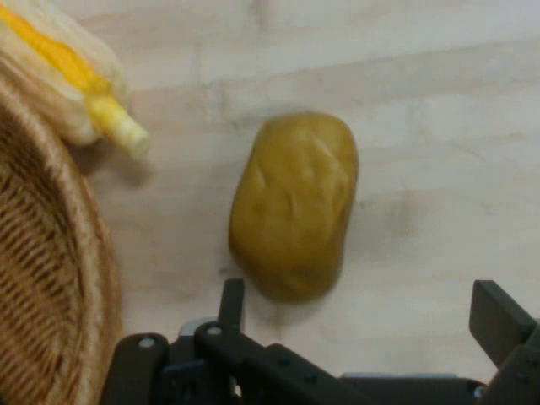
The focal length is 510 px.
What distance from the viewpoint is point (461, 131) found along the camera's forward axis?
26.6cm

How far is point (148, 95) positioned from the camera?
0.960 ft

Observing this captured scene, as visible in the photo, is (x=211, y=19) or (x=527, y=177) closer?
(x=527, y=177)

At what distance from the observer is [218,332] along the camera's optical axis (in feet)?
0.423

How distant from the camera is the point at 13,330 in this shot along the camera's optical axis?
0.919ft

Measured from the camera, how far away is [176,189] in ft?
0.933

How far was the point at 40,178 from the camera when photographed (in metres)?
0.276

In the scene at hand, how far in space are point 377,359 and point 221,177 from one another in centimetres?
12.5

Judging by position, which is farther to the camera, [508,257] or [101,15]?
[101,15]

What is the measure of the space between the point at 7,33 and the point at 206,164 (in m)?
0.116

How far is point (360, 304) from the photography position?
0.263m

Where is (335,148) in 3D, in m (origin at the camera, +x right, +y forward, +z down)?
(0.030, 0.236, -0.025)

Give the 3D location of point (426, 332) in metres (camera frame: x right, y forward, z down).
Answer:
(0.078, 0.256, 0.065)

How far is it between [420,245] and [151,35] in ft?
0.625

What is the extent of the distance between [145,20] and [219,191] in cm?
11.0

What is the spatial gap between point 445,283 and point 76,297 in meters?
0.193

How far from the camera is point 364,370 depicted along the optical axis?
0.851ft

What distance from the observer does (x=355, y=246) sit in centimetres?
26.6

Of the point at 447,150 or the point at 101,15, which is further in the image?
the point at 101,15

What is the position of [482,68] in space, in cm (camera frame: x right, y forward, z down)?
(11.0, 26.8, -6.9)

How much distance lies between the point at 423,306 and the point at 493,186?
0.230 feet
